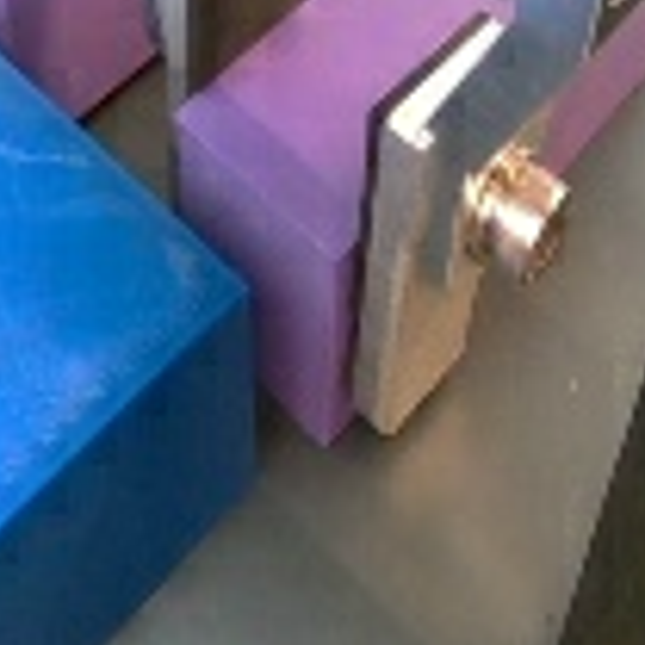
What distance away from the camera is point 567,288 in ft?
0.534

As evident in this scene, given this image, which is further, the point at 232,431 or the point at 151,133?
the point at 151,133

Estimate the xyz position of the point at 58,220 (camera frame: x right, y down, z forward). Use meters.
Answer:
(-0.034, -0.010, 0.125)

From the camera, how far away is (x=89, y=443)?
0.107m

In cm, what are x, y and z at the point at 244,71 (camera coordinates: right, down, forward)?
(-1.2, -2.9, 15.6)

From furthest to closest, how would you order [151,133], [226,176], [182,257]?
[151,133] → [226,176] → [182,257]

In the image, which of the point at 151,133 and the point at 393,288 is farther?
the point at 151,133

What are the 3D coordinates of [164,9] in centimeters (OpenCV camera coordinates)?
(-2.4, -3.5, 15.0)

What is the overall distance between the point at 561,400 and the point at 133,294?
0.224ft

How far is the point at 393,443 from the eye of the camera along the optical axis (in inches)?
5.73

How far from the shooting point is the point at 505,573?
5.28 inches

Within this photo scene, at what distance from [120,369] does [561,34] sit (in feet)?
0.190

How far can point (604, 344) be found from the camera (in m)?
0.156

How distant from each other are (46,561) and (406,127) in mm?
59

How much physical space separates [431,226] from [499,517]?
0.033 metres

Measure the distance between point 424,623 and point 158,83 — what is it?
0.093 metres

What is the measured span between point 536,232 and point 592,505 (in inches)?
1.27

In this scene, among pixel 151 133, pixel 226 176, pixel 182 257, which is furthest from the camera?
pixel 151 133

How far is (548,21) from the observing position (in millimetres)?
116

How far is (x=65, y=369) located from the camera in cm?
11.2

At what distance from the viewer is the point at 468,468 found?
0.471ft

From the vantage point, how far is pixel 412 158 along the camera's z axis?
12.4cm
